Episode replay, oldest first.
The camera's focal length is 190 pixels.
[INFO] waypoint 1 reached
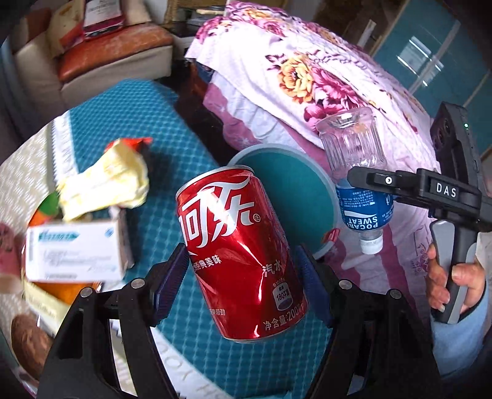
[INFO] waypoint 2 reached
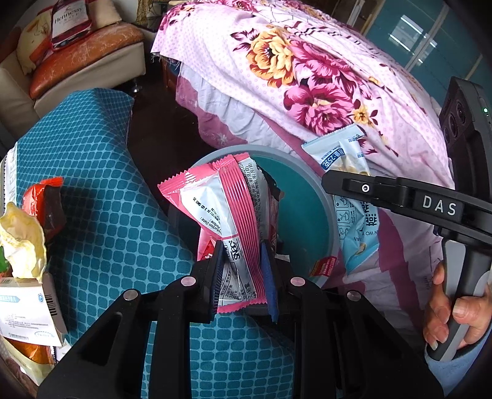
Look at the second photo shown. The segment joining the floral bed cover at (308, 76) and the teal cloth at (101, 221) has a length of 33.7 cm.
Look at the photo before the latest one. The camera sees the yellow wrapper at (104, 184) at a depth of 14.1 cm.
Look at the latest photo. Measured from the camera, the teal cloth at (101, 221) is 14.5 cm away.
